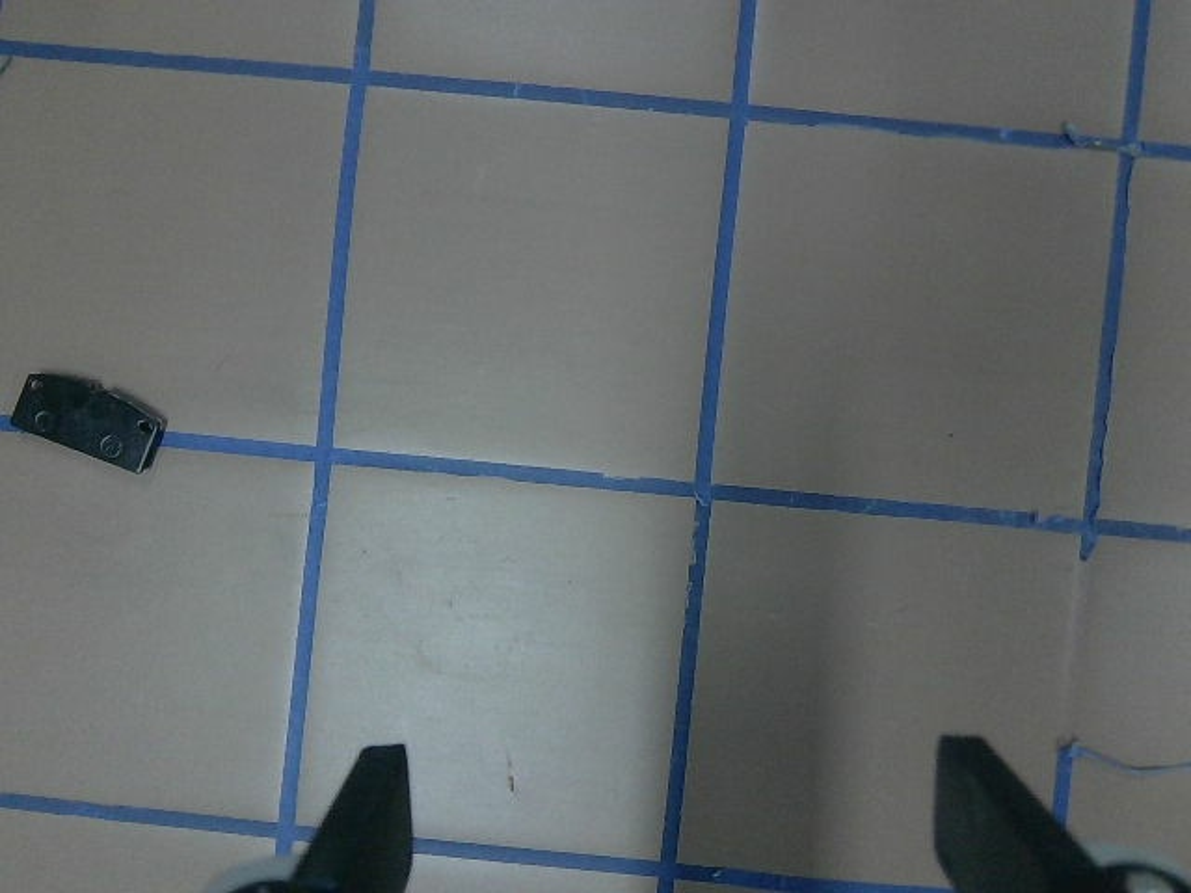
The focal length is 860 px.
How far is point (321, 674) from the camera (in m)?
0.542
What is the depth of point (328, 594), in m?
0.543
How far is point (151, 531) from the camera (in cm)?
54.4
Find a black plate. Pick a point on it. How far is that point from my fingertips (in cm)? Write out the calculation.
Where the fingertips would meet: pixel (667, 759), depth: about 16.0 cm
Black plate: pixel (86, 425), depth: about 53.4 cm
Forward = object depth - fingertip depth = 53.4 - 16.0 = 37.4 cm
Right of the fingertips: about -33.1 cm
Down from the fingertips: about -7.3 cm
Straight-line distance = sqrt(forward^2 + right^2 + down^2) = sqrt(37.4^2 + (-33.1)^2 + (-7.3)^2) = 50.5 cm
